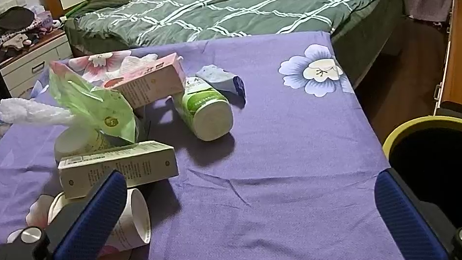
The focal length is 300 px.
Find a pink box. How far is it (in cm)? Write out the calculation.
Position in the image: (161, 78)
Endpoints: (139, 68), (153, 101)
Apparent span = √((153 - 139)² + (101 - 68)²) = 36 px
Physical span ≈ 4.5 cm
Depth = focal length · physical span / apparent span = 300 · 4.5 / 36 = 37.5 cm
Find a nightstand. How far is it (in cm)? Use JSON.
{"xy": [20, 72], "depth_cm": 162.3}
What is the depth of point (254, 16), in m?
1.275
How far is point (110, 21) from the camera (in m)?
1.551
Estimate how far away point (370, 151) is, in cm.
32.0
